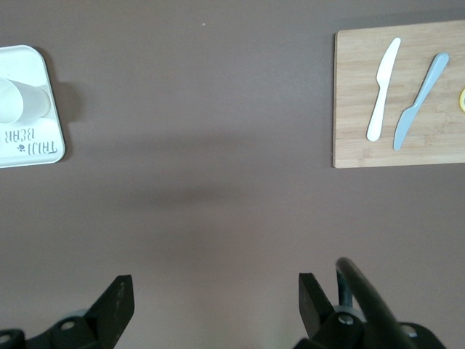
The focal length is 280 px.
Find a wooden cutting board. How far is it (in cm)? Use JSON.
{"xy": [434, 139], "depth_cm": 50.5}
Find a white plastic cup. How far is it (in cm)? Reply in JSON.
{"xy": [25, 103], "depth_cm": 46.6}
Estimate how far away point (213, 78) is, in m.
0.52
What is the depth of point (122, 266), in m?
0.62
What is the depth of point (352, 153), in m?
0.52
